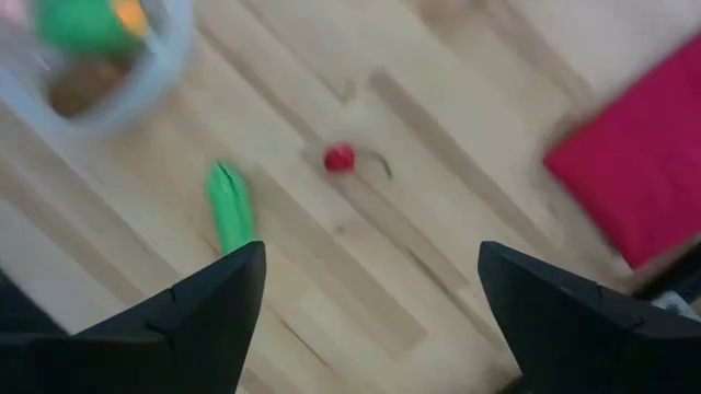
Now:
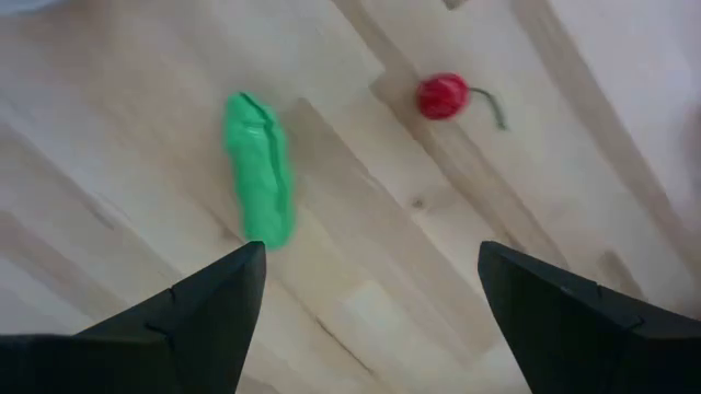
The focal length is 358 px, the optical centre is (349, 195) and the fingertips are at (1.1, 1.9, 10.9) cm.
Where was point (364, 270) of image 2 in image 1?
[309, 280]
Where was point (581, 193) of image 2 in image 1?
[460, 219]
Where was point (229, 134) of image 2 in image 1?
[210, 189]
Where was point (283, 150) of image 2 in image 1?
[243, 198]
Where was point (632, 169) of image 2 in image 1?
[497, 201]
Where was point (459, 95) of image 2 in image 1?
[349, 154]
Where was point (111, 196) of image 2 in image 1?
[143, 228]
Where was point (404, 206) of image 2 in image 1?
[330, 231]
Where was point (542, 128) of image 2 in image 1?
[421, 175]
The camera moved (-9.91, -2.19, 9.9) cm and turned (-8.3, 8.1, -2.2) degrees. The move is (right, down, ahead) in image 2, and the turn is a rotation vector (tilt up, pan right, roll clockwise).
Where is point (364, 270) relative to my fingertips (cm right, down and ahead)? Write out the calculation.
Same point in image 1: (309, 280)
Lens distortion: small
Corrected for the turn = (309, 280) rotated by (8.3, -8.1, 2.2) degrees = (256, 226)
Shift in x = 256 - 364 = -108 px
Pixels from centre = 256 - 349 = -93 px
Depth = (focal length * move right - pixels from centre * move ahead) / shift = (358 * (-9.91) - (-93) * 9.9) / (-108) = (-3547.78 - (-920.7)) / (-108) = -2627.08 / (-108) = 24.3 cm
Right of the camera = (x - centre x) * depth / focal length = (364 - 349) * 24.3 / 358 = 1.0 cm
Down from the camera = (y - centre y) * depth / focal length = (270 - 195) * 24.3 / 358 = 5.1 cm
Offset = (right, down, depth) - fingertips = (1.0, 5.1, 24.3) - (1.1, 1.9, 10.9) = (-0.1, 3.2, 13.4) cm
Would the fingertips close on that exact spot? no
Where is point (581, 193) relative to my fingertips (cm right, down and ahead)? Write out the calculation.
Same point in image 1: (460, 219)
Lens distortion: small
Corrected for the turn = (460, 219) rotated by (8.3, -8.1, 2.2) degrees = (406, 170)
Shift in x = 406 - 581 = -175 px
Pixels from centre = 406 - 349 = 57 px
Depth = (focal length * move right - pixels from centre * move ahead) / shift = (358 * (-9.91) - 57 * 9.9) / (-175) = (-3547.78 - 564.3) / (-175) = -4112.08 / (-175) = 23.5 cm
Right of the camera ~ 15.4 cm
Down from the camera ~ -0.1 cm
Offset = (right, down, depth) - fingertips = (15.4, -0.1, 23.5) - (1.1, 1.9, 10.9) = (14.3, -2.0, 12.6) cm
Would the fingertips close on that exact spot? no
